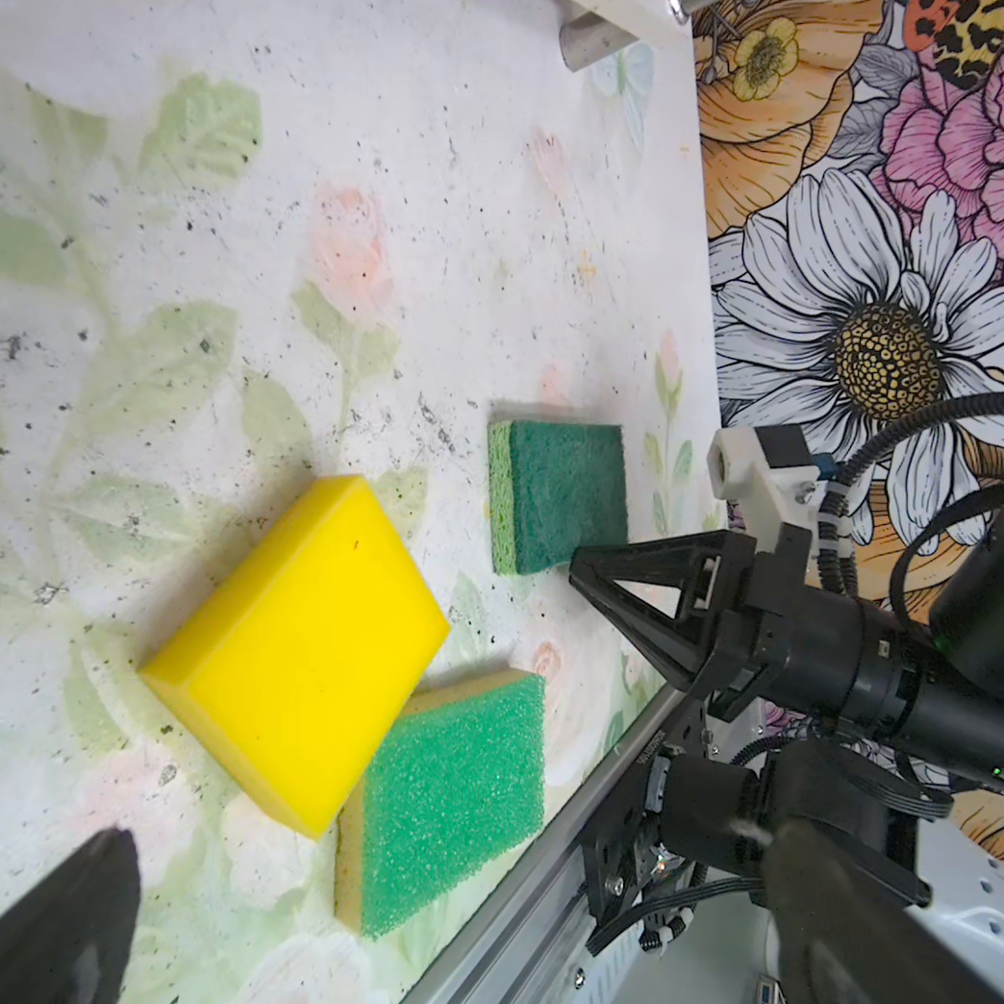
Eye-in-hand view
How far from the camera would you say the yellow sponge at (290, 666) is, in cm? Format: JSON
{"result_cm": 19.2}

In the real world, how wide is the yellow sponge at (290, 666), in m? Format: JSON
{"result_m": 0.084}

